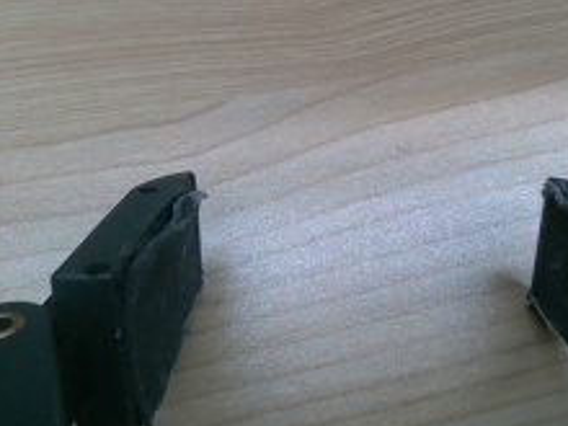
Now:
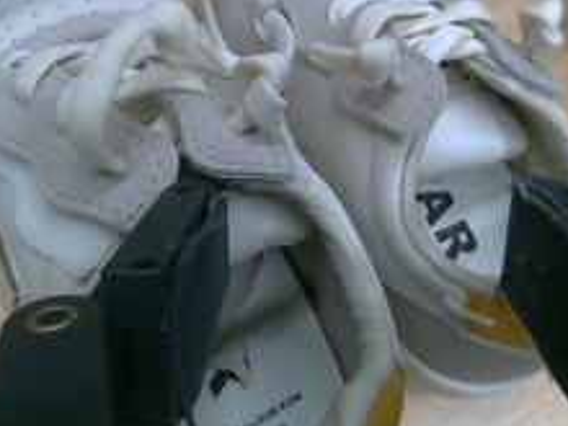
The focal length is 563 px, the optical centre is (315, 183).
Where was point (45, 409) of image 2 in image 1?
on the gripper
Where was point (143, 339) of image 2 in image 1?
on the gripper
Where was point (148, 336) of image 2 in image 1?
on the gripper
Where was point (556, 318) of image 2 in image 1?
on the gripper
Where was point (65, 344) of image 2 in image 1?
on the gripper
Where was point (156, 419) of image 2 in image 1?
on the gripper
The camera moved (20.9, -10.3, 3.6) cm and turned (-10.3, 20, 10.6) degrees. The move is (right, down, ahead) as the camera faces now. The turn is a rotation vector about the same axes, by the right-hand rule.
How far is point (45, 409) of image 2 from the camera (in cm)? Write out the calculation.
Same point in image 1: it moves with the camera, so can't triangulate
Estimated depth ≈ 5.2 cm
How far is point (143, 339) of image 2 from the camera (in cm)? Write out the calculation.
Same point in image 1: it moves with the camera, so can't triangulate
Estimated depth ≈ 6.9 cm
